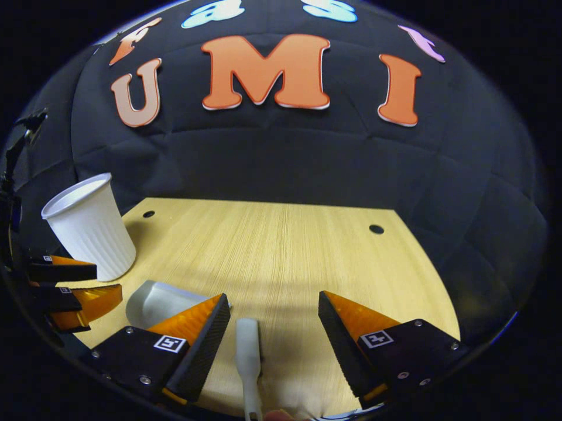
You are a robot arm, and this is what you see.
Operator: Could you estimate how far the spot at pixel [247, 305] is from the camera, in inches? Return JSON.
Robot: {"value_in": 11.4}
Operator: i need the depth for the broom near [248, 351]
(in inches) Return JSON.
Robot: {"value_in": 7.2}
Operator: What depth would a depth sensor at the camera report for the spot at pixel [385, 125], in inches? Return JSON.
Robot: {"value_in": 18.7}
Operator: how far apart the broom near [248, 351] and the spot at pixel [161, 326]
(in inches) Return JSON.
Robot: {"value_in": 6.9}
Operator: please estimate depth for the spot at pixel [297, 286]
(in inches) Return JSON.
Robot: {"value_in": 13.3}
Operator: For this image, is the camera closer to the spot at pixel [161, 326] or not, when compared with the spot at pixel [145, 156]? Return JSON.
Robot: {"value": true}
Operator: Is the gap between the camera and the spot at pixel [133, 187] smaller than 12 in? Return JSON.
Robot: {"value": false}
